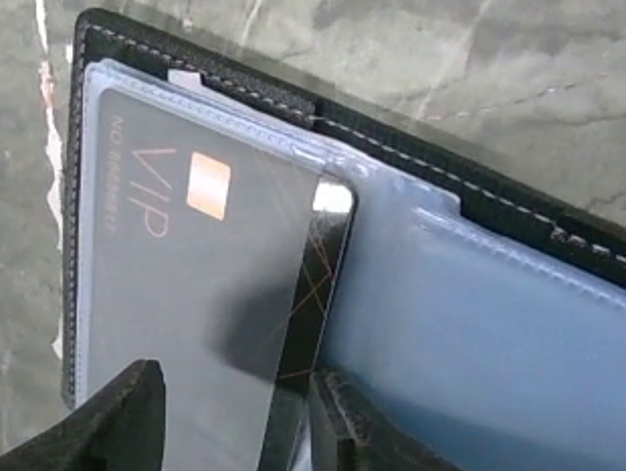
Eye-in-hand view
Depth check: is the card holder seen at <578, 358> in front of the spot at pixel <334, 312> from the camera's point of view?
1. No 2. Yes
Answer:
2. Yes
